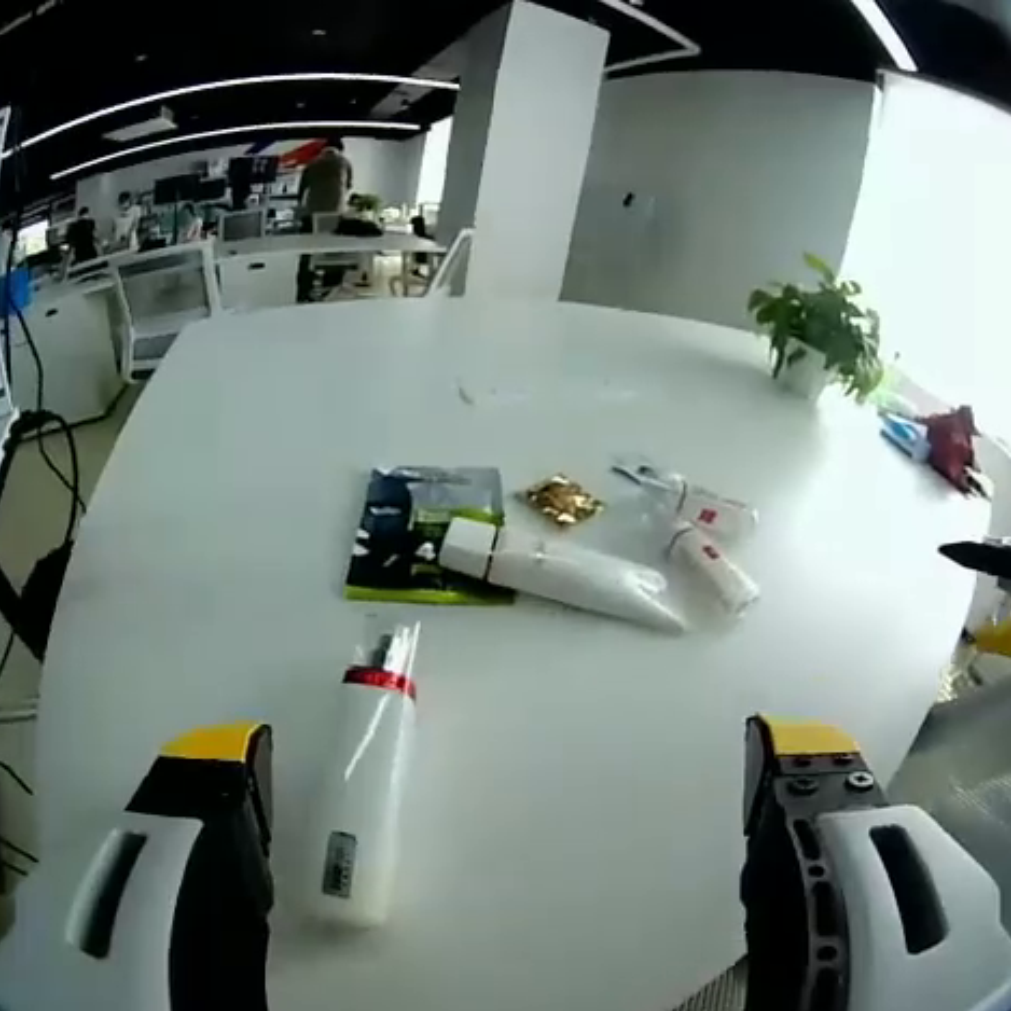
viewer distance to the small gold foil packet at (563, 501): 412 mm.
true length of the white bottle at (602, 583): 168 mm.
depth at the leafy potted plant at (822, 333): 788 mm.
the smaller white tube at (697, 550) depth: 342 mm.
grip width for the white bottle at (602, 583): 40 mm.
